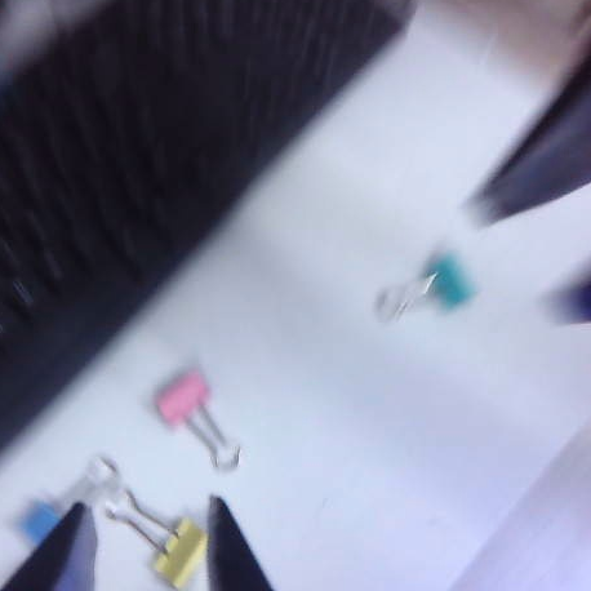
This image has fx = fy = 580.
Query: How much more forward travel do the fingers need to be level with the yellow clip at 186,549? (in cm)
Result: 10.9 centimeters
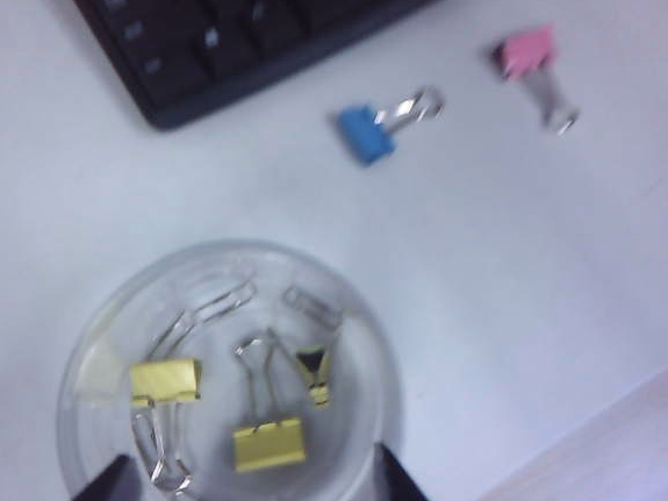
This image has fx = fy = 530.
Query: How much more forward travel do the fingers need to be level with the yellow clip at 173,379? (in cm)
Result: 8.9 centimeters
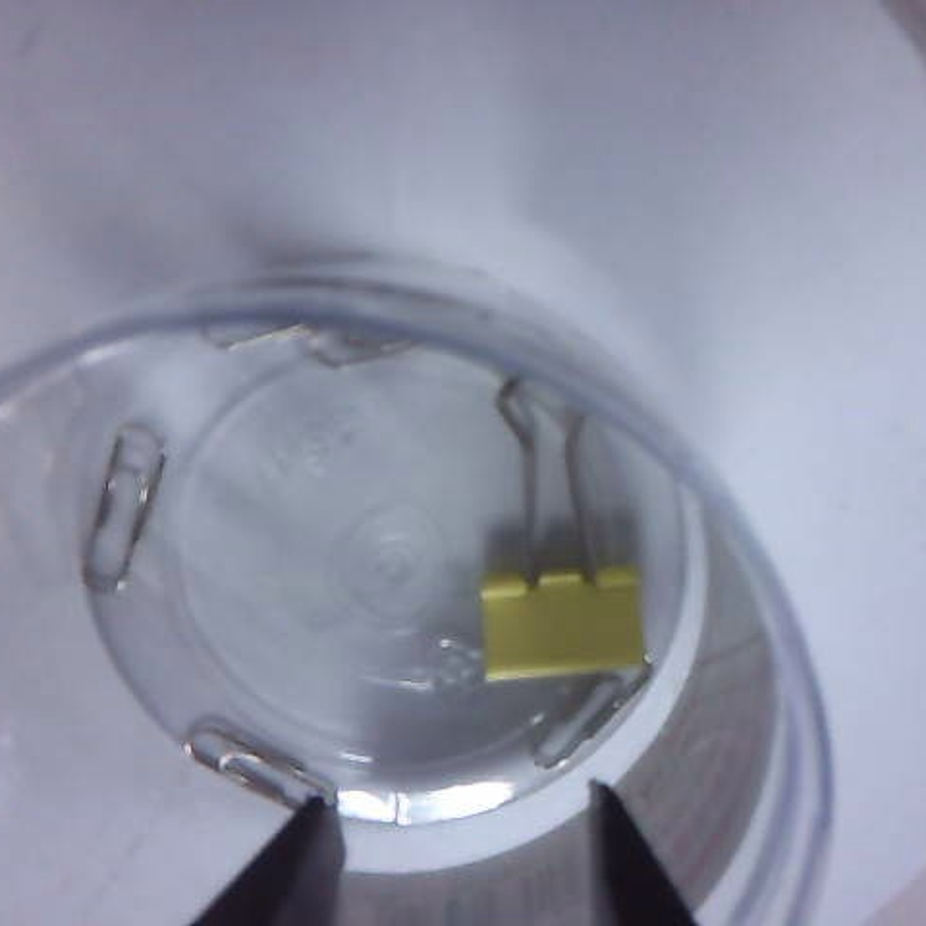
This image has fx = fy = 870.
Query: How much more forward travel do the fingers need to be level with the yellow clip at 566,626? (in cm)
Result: 4.3 centimeters
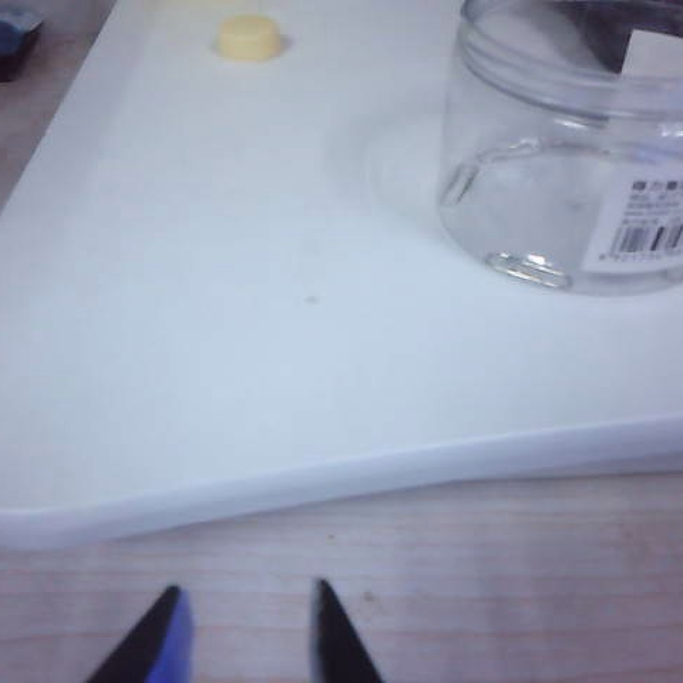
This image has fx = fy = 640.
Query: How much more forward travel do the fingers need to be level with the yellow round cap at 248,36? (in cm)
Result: 30.3 centimeters
